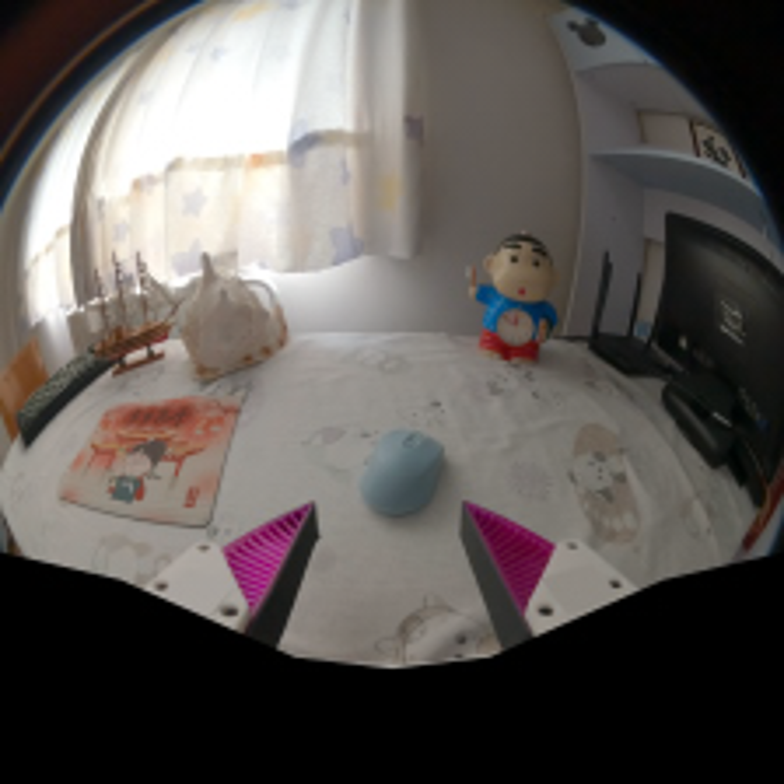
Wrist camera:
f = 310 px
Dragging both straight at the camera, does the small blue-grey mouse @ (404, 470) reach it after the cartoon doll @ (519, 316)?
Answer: no
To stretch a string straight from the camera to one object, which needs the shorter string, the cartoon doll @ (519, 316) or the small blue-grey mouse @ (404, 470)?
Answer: the small blue-grey mouse
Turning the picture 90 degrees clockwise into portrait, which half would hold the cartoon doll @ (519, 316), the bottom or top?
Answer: bottom
